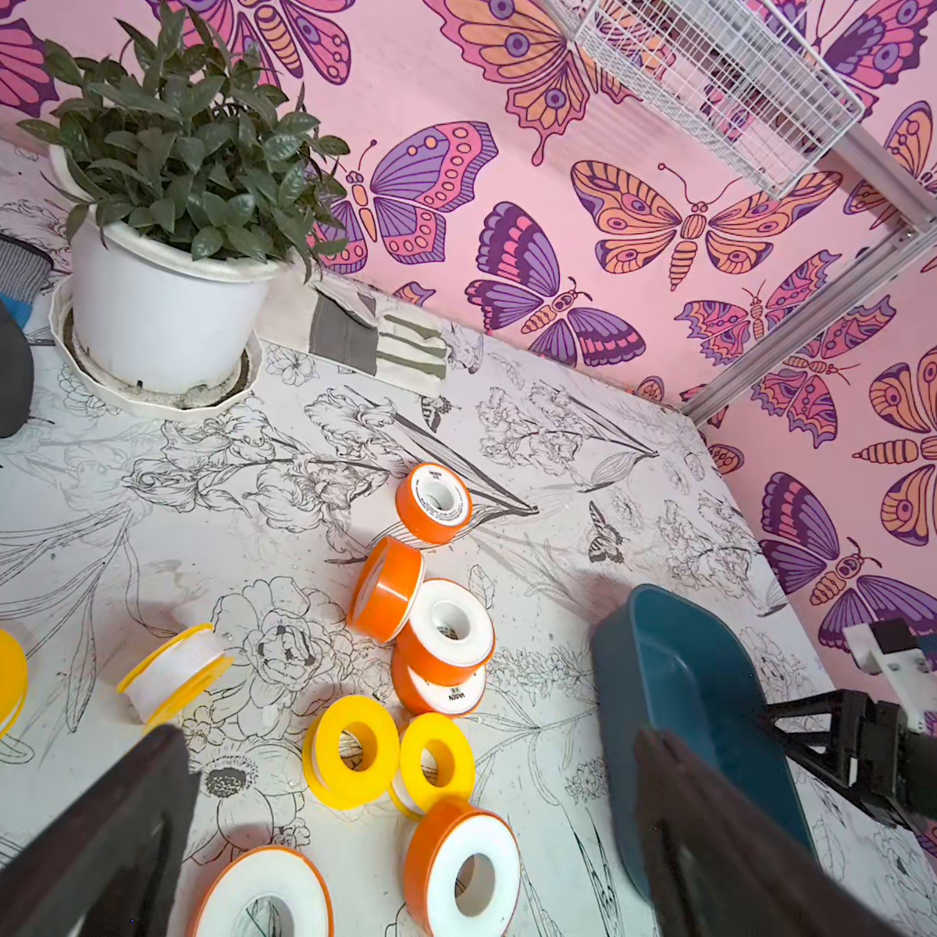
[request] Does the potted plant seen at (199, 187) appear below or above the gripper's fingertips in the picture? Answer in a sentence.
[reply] The potted plant seen at (199, 187) appears above the gripper's fingertips in the picture.
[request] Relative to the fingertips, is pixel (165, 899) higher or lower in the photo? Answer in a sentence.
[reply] In the photo, pixel (165, 899) appears lower than the fingertips.
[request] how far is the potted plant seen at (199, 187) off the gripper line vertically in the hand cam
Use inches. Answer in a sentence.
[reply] Measured in the wrist cam image, the potted plant seen at (199, 187)'s vertical distance from the end effector's aim line is 3.2 in up.
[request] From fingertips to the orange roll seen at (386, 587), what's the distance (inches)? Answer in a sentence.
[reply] The straight-line distance between the gripper tips and the orange roll seen at (386, 587) is 10.8 in.
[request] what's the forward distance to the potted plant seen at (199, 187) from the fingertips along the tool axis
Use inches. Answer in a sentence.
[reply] Moving straight along its axis, the tool tip reaches the level of the potted plant seen at (199, 187) after 10.9 in.
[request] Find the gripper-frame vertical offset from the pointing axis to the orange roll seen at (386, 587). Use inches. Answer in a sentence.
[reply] The up/down offset of the orange roll seen at (386, 587) from the tool axis, in the tool frame, is 6.0 in down.
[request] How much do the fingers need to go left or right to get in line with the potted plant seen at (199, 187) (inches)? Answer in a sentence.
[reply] With respect to the gripper tips, the lateral displacement of the potted plant seen at (199, 187) is 4.9 in left.
